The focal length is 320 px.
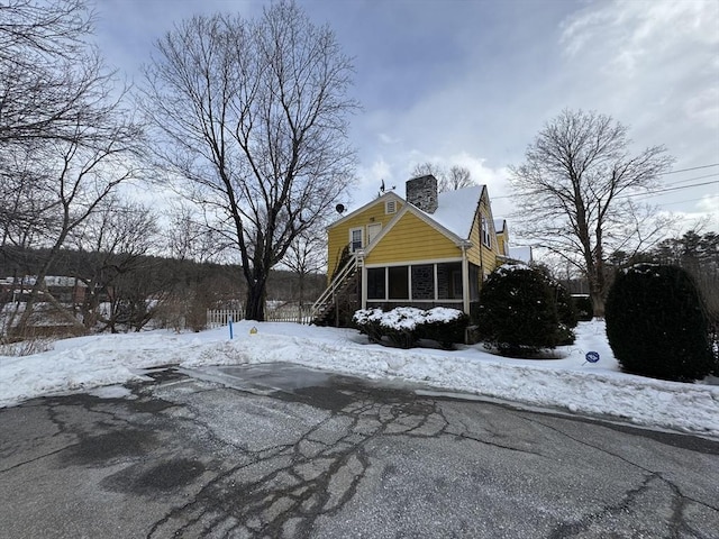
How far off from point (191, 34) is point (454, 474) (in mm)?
19464

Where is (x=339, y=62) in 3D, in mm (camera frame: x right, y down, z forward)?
(-990, -10438, 16219)

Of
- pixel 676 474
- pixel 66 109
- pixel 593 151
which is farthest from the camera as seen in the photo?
pixel 593 151

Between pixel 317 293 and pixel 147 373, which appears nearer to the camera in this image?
pixel 147 373

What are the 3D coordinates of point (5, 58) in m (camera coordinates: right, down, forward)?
(-5.82, -3.46, 5.29)

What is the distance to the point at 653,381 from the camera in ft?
16.5

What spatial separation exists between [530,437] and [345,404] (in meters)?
2.52

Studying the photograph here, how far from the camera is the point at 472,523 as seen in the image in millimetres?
2246

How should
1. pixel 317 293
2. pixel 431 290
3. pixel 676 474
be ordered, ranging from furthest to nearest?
pixel 317 293
pixel 431 290
pixel 676 474

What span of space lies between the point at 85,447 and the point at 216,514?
7.33 ft

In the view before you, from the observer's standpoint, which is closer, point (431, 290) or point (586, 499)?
point (586, 499)

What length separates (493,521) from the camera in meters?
2.27

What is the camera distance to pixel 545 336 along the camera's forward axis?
7.97 m

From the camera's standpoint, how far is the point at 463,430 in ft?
13.0

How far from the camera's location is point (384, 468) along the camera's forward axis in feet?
9.82

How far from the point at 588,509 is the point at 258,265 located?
1602 cm

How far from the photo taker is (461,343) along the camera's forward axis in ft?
34.3

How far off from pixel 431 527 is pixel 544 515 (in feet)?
2.76

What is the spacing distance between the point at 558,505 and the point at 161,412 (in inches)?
188

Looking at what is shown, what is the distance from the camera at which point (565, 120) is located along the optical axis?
22.8m

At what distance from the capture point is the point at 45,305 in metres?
13.6

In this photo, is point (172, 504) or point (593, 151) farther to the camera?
point (593, 151)

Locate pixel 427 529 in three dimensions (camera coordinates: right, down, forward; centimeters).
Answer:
(46, 177, 219)
